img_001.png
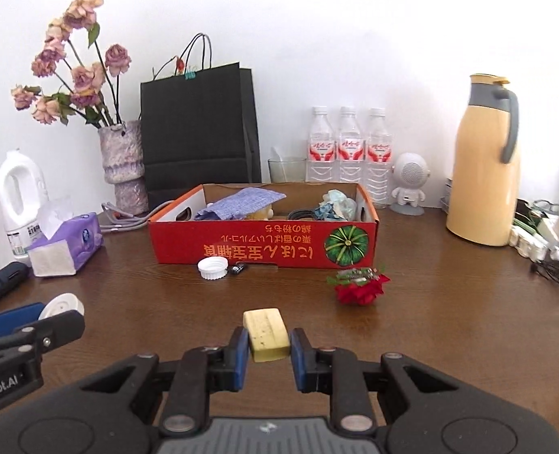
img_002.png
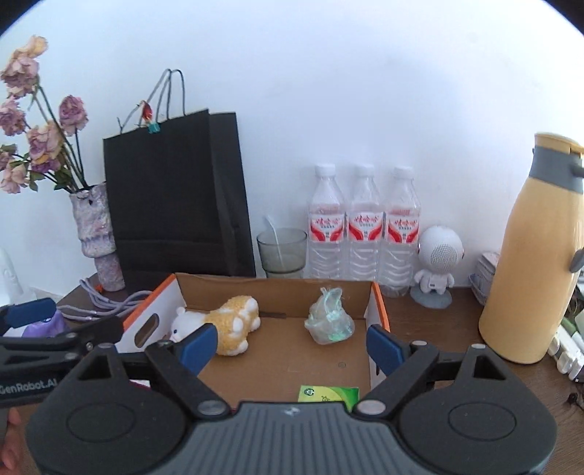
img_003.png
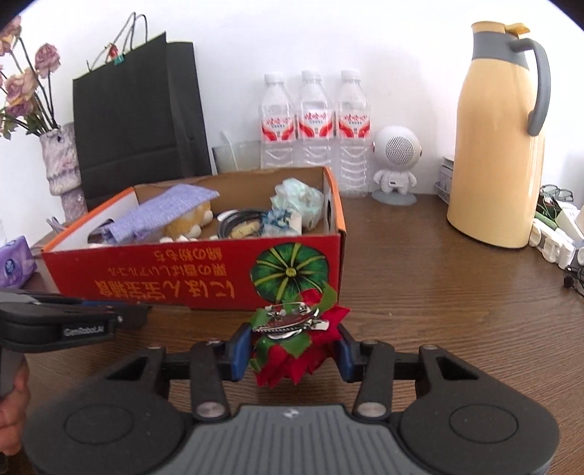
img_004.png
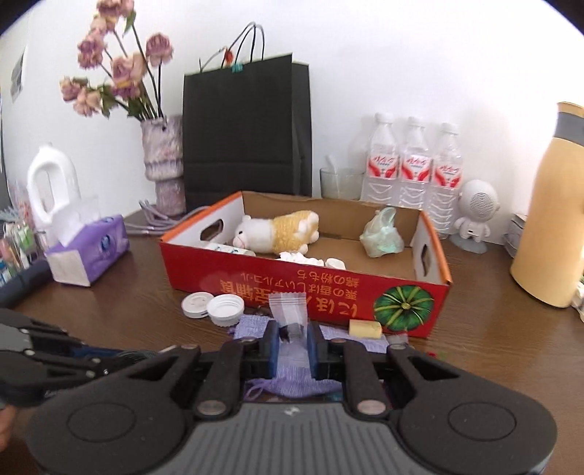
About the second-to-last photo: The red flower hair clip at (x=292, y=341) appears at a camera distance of 11.3 cm.
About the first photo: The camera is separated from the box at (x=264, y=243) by 39.8 cm.
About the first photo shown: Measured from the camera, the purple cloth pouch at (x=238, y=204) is 48.5 cm away.
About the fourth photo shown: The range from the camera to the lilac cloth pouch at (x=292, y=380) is 20.0 cm.
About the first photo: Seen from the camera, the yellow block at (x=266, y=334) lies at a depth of 13.2 cm.
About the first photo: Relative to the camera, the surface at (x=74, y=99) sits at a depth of 50.2 cm.
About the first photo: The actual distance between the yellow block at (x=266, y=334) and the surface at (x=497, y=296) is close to 34.7 cm.
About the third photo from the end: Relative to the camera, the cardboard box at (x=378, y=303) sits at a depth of 33.1 cm.
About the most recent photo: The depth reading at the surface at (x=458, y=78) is 35.1 cm.
